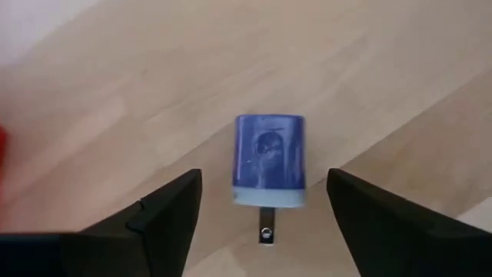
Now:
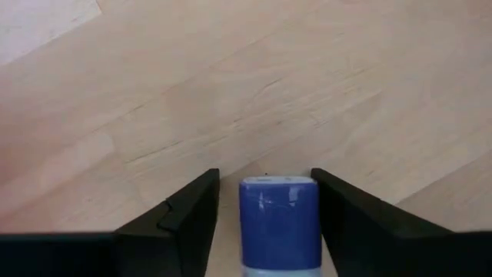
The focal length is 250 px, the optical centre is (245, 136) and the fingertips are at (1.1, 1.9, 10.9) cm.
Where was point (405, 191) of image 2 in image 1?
[397, 122]
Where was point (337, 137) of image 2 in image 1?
[325, 80]
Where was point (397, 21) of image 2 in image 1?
out of view
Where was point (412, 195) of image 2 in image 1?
[404, 126]
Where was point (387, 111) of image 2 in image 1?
[371, 53]
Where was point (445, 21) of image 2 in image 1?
out of view
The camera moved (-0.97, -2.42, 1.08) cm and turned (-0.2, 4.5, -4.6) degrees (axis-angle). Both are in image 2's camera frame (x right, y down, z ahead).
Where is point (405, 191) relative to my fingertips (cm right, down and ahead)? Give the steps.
Same point in image 1: (397, 122)
Lens distortion: small
With the camera's turn undone = (397, 122) rotated by (0.2, -4.5, 4.6) degrees = (372, 133)
Parallax in y = 133 − 191 = -58 px
Pixels from centre = 133 − 136 = -3 px
Depth = (focal length × move down − pixels from centre × move ahead) / parallax = (250 × (-2.42) − (-3) × 1.08) / (-58) = (-605 − (-3.24)) / (-58) = -601.76 / (-58) = 10.4 cm
Right of the camera = (x − centre x) × depth / focal length = (405 − 245) × 10.4 / 250 = 6.7 cm
Down from the camera = (y − centre y) × depth / focal length = (191 − 136) × 10.4 / 250 = 2.3 cm
Offset = (right, down, depth) − fingertips = (6.7, 2.3, 10.4) − (1.1, 1.9, 10.9) = (5.6, 0.4, -0.5) cm
Would the fingertips close on that exact spot? no
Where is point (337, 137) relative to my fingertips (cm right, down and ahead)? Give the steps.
Same point in image 1: (325, 80)
Lens distortion: small
With the camera's turn undone = (325, 80) rotated by (0.2, -4.5, 4.6) degrees = (308, 86)
Parallax in y = 86 − 137 = -51 px
Pixels from centre = 86 − 136 = -50 px
Depth = (focal length × move down − pixels from centre × move ahead) / parallax = (250 × (-2.42) − (-50) × 1.08) / (-51) = (-605 − (-54)) / (-51) = -551 / (-51) = 10.8 cm
Right of the camera = (x − centre x) × depth / focal length = (337 − 245) × 10.8 / 250 = 4.0 cm
Down from the camera = (y − centre y) × depth / focal length = (137 − 136) × 10.8 / 250 = 0.0 cm
Offset = (right, down, depth) − fingertips = (4.0, 0.0, 10.8) − (1.1, 1.9, 10.9) = (2.9, -1.9, -0.1) cm
Would the fingertips close on that exact spot? maybe
